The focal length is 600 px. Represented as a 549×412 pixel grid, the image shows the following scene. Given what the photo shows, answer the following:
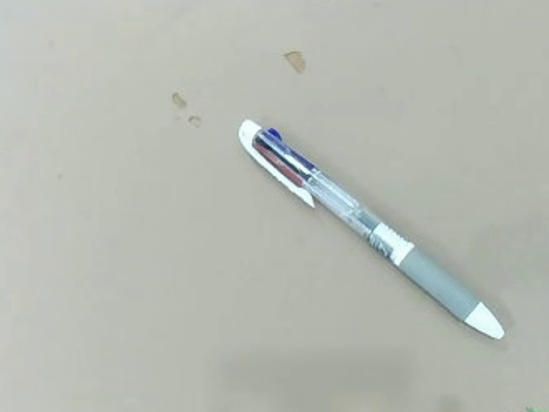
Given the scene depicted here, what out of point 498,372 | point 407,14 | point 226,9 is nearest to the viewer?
point 498,372

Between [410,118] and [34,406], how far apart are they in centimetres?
22.3

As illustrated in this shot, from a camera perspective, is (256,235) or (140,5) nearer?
(256,235)

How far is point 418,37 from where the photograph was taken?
0.262 metres

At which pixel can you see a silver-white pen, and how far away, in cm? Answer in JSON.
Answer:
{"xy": [367, 226], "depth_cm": 24.1}

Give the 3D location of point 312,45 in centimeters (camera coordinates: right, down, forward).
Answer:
(1.7, -7.4, 27.3)

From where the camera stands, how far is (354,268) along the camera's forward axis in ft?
0.809

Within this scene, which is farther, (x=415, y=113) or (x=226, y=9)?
(x=226, y=9)

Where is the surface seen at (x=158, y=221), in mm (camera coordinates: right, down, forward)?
(-53, 7, 272)

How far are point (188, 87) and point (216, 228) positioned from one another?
71 mm

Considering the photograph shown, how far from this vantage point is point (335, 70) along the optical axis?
0.267m

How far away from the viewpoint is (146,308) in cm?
26.4

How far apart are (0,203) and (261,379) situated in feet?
0.543

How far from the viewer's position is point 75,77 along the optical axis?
0.984 ft

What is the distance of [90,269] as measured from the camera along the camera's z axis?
0.902ft

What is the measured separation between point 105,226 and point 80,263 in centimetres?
2.1

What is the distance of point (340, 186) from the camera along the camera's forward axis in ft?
0.838

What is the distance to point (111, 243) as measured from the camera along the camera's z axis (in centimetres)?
27.5
